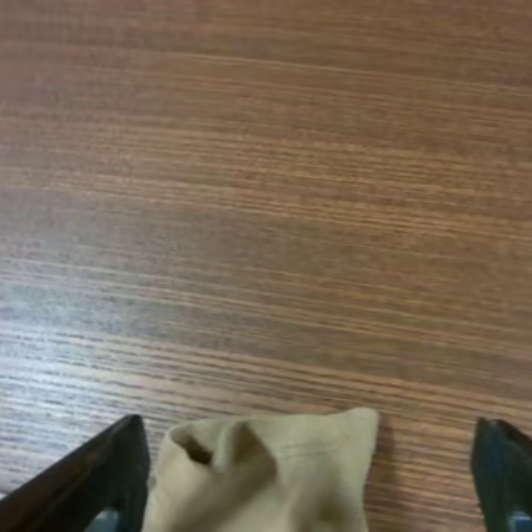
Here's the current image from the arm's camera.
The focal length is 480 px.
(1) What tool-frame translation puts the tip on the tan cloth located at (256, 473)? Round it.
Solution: left 0.02 meters; down 0.05 meters; forward 0.04 meters
